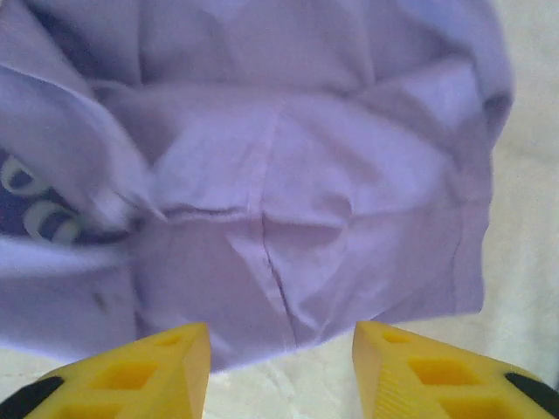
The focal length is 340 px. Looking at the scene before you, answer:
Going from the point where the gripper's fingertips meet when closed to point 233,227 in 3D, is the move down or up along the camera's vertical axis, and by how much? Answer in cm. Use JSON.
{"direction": "up", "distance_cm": 2.5}

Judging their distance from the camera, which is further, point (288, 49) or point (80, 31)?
point (288, 49)

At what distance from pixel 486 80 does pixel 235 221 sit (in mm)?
196

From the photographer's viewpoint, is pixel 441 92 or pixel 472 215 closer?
pixel 441 92

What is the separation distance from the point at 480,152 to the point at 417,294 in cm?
11.6

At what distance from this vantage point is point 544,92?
0.266 metres

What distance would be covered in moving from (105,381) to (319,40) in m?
0.225

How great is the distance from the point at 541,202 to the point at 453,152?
9.7cm

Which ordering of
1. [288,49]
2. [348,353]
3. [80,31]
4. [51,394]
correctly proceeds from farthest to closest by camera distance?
[348,353] > [288,49] > [80,31] > [51,394]

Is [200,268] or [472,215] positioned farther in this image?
[472,215]

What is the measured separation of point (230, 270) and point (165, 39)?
0.148 m

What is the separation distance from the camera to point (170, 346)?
3.04 inches

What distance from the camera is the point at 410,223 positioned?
0.809 ft

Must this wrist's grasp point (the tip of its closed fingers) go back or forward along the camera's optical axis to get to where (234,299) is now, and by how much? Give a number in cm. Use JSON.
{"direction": "forward", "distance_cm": 11.7}

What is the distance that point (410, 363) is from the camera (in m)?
0.069

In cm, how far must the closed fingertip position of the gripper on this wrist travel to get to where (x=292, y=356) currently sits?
16.5

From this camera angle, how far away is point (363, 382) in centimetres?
8.5

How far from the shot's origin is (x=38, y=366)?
212 mm

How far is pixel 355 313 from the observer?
23.8 cm

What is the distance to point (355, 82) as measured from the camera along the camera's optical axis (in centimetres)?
23.0

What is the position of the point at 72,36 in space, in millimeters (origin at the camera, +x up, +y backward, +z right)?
(99, -193, -115)

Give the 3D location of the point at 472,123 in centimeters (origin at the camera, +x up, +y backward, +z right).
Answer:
(6.2, -24.2, 14.0)

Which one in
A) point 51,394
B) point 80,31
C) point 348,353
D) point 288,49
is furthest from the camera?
point 348,353

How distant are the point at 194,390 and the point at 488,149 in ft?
0.868

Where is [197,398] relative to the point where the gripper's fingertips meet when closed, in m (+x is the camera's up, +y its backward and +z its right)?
(-0.011, 0.009, -0.021)

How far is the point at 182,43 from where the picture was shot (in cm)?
21.2

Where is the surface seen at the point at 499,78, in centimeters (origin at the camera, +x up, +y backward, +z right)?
(9.1, -23.5, 15.5)
